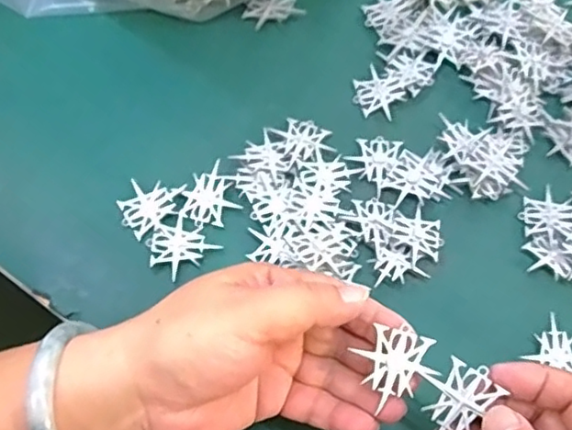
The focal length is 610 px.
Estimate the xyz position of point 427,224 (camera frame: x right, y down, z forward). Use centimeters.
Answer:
(8.3, 0.7, 36.1)

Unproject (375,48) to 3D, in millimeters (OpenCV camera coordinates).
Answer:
(59, -105, 421)

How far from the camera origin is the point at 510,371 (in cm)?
25.4

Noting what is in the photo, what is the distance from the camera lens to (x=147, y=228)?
1.172 feet

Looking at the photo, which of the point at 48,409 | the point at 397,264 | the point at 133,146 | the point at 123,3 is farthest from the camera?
the point at 123,3

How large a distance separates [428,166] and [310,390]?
0.537 ft

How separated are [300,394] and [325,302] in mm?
56

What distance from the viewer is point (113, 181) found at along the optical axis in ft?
1.218

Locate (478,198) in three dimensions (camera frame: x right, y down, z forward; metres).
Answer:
(0.114, -0.008, 0.366)

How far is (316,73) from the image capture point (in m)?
0.415

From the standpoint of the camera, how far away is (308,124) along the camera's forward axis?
393 mm

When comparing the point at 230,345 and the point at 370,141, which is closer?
the point at 230,345

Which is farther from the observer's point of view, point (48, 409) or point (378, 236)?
point (378, 236)

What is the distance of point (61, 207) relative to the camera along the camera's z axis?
0.366 meters

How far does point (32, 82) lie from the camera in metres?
0.408

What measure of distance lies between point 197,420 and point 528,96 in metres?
0.287

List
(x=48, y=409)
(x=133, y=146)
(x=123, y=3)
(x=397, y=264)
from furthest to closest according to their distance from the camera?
(x=123, y=3)
(x=133, y=146)
(x=397, y=264)
(x=48, y=409)

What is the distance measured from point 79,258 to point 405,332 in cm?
19.2

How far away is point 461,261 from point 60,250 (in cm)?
23.0

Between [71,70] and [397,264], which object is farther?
[71,70]

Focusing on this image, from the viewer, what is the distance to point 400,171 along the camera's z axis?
373 mm

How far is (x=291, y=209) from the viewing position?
0.359 metres

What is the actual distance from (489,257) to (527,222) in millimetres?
32
